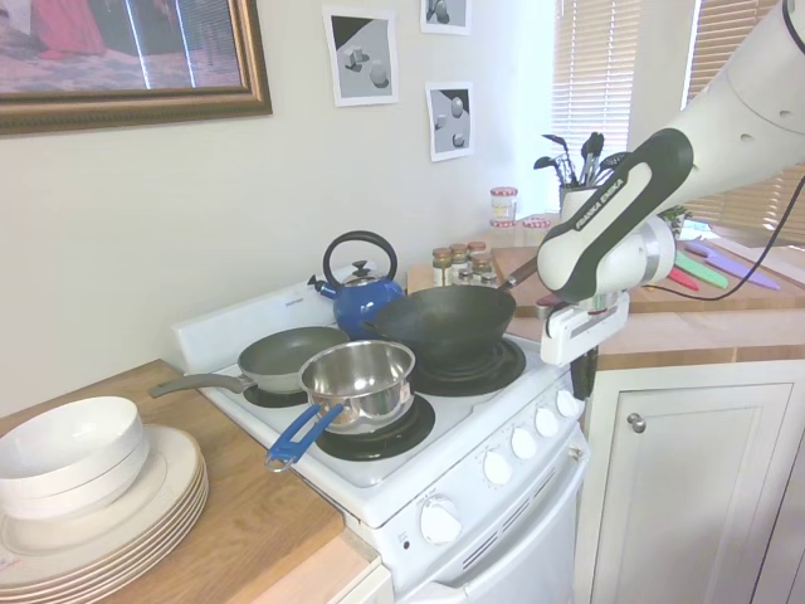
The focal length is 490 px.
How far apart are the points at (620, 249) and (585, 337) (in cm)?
19.8
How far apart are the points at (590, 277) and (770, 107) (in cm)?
23.8
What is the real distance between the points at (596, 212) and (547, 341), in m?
0.241
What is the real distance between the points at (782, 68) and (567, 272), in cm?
27.6
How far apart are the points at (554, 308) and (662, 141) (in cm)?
29.5
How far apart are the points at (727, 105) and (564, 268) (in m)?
0.231
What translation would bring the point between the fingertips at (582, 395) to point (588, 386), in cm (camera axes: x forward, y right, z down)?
-1.9, 0.1, -1.8
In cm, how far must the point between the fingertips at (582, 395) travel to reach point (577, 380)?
3.6
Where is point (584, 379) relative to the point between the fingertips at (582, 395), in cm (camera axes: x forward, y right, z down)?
-2.9, -0.9, -3.2
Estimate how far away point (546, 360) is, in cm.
73.9
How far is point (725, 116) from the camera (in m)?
0.436
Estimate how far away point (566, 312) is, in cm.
73.5
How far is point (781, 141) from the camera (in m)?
0.421
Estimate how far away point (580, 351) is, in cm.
75.7
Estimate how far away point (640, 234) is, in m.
0.613
